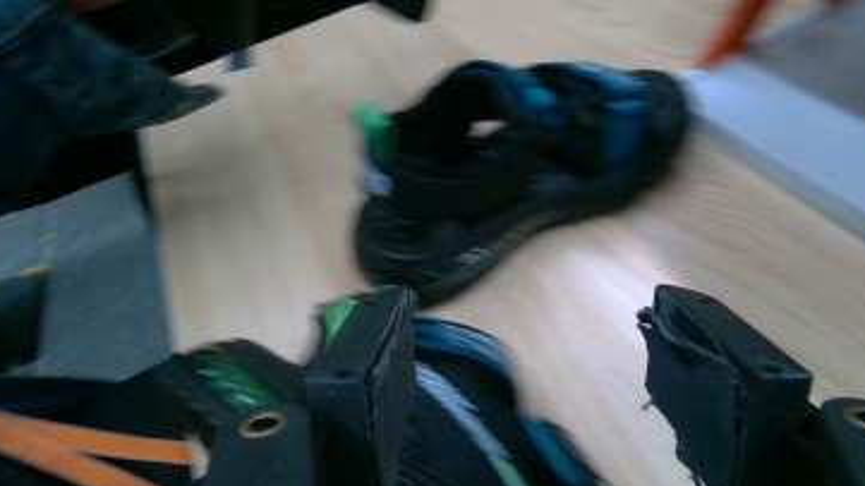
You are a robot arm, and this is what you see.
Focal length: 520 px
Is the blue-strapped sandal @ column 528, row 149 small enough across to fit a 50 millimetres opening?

No.

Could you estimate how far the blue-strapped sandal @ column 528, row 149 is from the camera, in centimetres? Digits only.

22.0

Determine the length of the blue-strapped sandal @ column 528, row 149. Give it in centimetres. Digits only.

17.6

